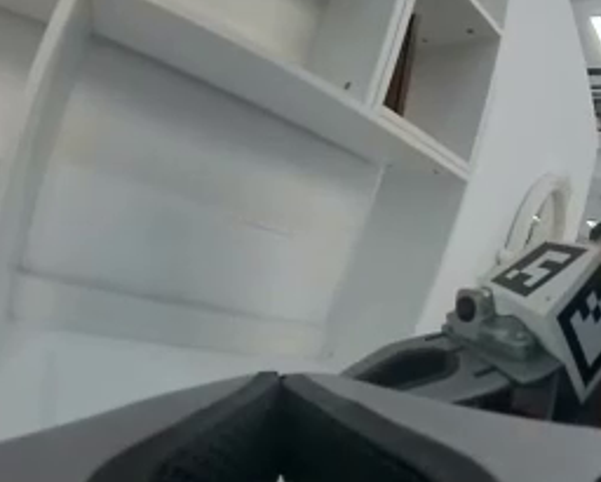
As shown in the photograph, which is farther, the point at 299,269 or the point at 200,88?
the point at 299,269

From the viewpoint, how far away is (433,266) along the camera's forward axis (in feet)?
2.290

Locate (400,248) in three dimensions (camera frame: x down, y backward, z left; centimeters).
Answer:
(1.7, -76.9, -22.0)

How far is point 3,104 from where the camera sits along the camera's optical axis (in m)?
0.437

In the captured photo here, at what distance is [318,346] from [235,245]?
353mm

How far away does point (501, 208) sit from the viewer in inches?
47.89

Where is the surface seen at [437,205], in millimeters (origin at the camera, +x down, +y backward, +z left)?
(-71, -714, -288)

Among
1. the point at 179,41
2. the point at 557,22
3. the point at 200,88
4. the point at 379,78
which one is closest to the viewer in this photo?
the point at 179,41

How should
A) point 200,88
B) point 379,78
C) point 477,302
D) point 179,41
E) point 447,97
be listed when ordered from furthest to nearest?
point 447,97 > point 200,88 > point 379,78 > point 179,41 > point 477,302

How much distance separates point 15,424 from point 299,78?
55.7 centimetres

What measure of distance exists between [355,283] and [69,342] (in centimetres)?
61.8

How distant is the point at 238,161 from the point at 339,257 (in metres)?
0.346

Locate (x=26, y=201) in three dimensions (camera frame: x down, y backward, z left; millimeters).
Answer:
(-51, -429, 395)

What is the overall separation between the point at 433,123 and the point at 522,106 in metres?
0.721

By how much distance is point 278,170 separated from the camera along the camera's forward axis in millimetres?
721

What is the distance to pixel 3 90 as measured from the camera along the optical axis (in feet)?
1.413

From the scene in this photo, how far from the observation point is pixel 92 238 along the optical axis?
57.0cm

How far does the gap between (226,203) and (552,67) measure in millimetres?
1512

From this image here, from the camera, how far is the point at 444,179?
0.708 m

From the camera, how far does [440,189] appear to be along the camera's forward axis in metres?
0.715

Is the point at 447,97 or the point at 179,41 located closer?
the point at 179,41

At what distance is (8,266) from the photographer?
0.406 m

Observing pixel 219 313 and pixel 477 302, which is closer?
pixel 477 302
